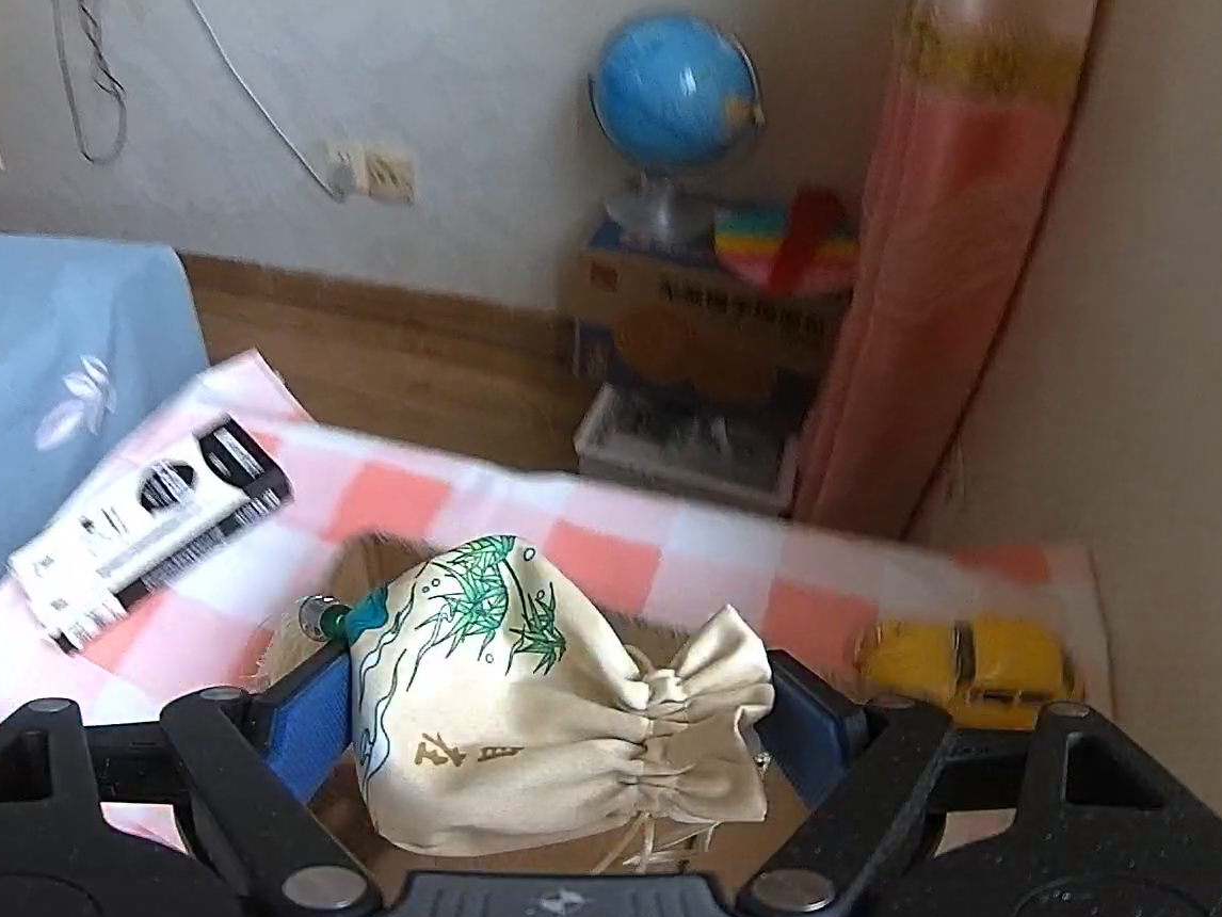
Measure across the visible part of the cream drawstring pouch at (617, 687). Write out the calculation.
Actual size ≈ 6.4 cm
Endpoints: (351, 705), (771, 677)
Size in the image = √((771 − 351)² + (705 − 677)²) = 421 px
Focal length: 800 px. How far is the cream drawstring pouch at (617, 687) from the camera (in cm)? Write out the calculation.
Depth = focal length × actual size ÷ size in the image = 800 × 6.4 ÷ 421 = 12.2 cm
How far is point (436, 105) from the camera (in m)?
1.123
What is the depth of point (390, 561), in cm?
31.0
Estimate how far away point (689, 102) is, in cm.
82.0
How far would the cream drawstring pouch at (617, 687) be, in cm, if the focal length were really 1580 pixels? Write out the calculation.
Depth = focal length × actual size ÷ size in the image = 1580 × 6.4 ÷ 421 = 24.0 cm
